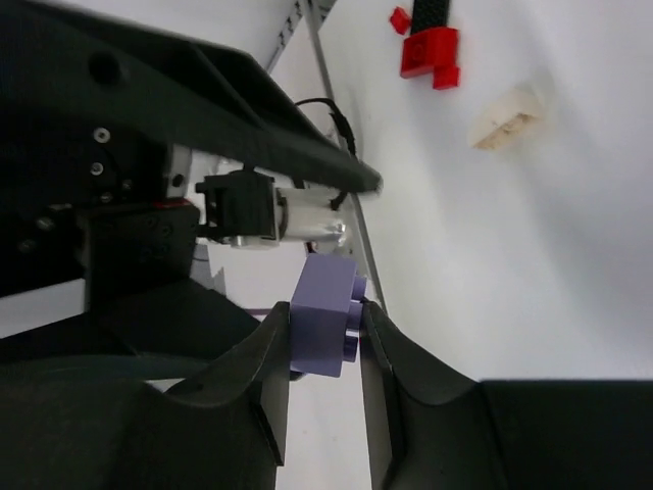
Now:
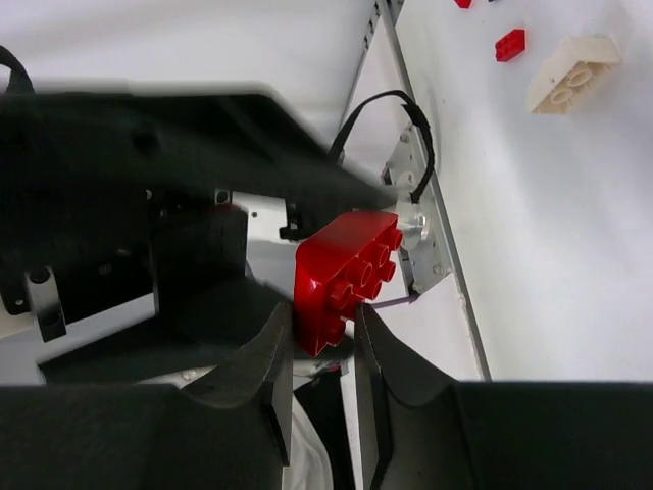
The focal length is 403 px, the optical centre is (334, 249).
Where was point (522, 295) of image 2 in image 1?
[439, 304]
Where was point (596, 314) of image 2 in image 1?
[507, 324]
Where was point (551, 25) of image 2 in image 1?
[485, 71]
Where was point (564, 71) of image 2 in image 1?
[506, 119]
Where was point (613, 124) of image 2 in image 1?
[534, 167]
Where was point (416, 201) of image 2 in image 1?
[335, 208]
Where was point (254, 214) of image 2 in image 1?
hidden
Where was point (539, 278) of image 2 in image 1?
[457, 290]
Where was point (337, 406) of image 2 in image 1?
hidden
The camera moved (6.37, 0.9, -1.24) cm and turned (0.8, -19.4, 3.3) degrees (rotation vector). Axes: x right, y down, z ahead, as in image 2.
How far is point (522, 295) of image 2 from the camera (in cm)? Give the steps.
In image 1: (439, 304)
Lens distortion: small
With the camera's turn undone = (439, 304) rotated by (-0.8, 19.4, -3.3) degrees = (610, 308)
Parallax in x = 610 − 522 = 88 px
Pixels from centre = 610 − 334 = 276 px
Depth = (focal length × move right − pixels from centre × move ahead) ÷ parallax = (403 × 6.37 − 276 × (-1.24)) ÷ 88 = (2567.11 − (-342.24)) ÷ 88 = 2909.35 ÷ 88 = 33.1 cm
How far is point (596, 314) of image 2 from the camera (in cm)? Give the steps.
In image 1: (507, 324)
Lens distortion: small
With the camera's turn undone = (507, 324) rotated by (-0.8, 19.4, -3.3) degrees = (712, 332)
Parallax in x = 712 − 596 = 116 px
Pixels from centre = 712 − 334 = 378 px
Depth = (focal length × move right − pixels from centre × move ahead) ÷ parallax = (403 × 6.37 − 378 × (-1.24)) ÷ 116 = (2567.11 − (-468.72)) ÷ 116 = 3035.83 ÷ 116 = 26.2 cm
